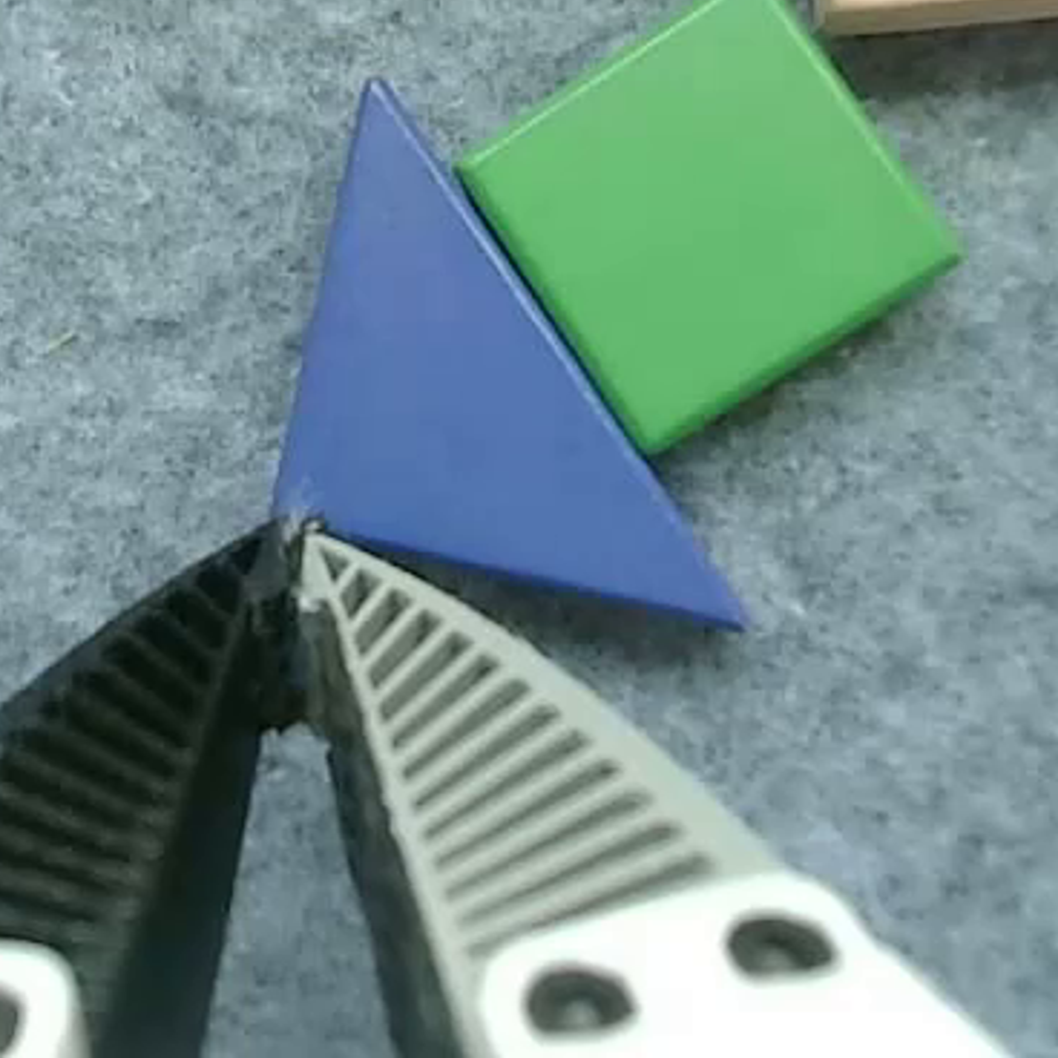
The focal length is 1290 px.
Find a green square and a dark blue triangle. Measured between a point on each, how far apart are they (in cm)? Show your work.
Green square: at (711, 208), depth ≈ 12.3 cm
Dark blue triangle: at (441, 409), depth ≈ 12.6 cm
Gap in the image plane ≈ 3.2 cm
Depth gap = 12.6 − 12.3 = 0.3 cm
Total distance = √(gap in the image plane² + depth gap²) = √(3.2² + 0.3²) = 3.2 cm
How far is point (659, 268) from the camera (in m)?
0.124
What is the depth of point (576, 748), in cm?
9.7
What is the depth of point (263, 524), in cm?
13.3
